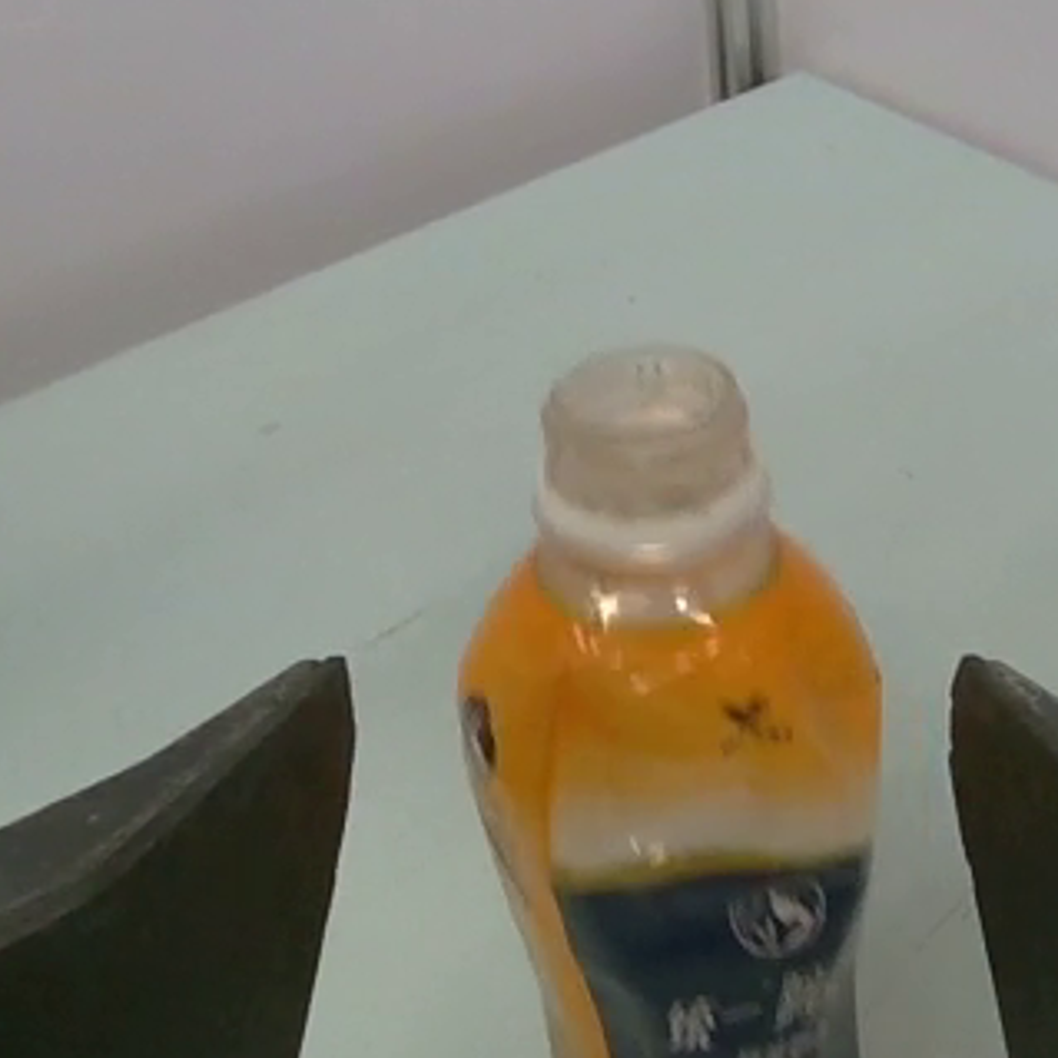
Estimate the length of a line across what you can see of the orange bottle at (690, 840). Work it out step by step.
Physical size: about 5.8 cm
Edges: (492, 840), (870, 840)
Size in pixels = 870 - 492 = 378 px
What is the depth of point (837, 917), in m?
0.202
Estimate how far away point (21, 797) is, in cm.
41.2
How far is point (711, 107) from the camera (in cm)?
72.4
